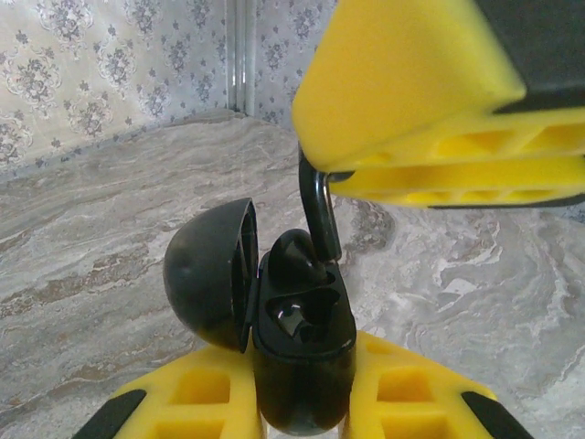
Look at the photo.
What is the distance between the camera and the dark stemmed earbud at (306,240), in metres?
Close to 0.081 metres.
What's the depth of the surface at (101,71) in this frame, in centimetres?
Looks like 50.1 centimetres.
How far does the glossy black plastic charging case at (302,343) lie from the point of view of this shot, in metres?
The depth is 0.066 metres.
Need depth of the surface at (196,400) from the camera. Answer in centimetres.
7.3 centimetres, roughly.
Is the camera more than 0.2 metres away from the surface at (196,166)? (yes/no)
Yes
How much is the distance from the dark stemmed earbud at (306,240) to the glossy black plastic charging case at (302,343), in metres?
Roughly 0.023 metres.
